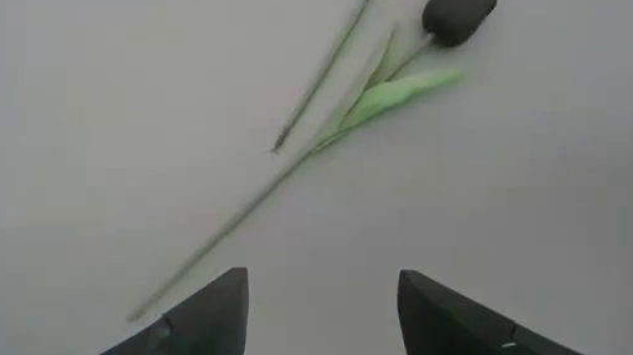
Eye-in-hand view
In the left-right direction, the black tulip at pixel [459, 5] is displaced from the claw by 0.097 metres right.
The side of the gripper that the leaf at pixel [388, 94] is on is the right.
Aligning the fingers with the leaf at pixel [388, 94], as seen in the wrist camera, takes a vertical move of 0.035 metres up.
The gripper, to aim squarely at the black tulip at pixel [459, 5], must move in the image up.
The forward offset of the black tulip at pixel [459, 5] from the gripper's fingertips along the tool axis is 0.187 metres.
The leaf at pixel [388, 94] lies ahead of the gripper tips, along the gripper axis, by 0.190 metres.
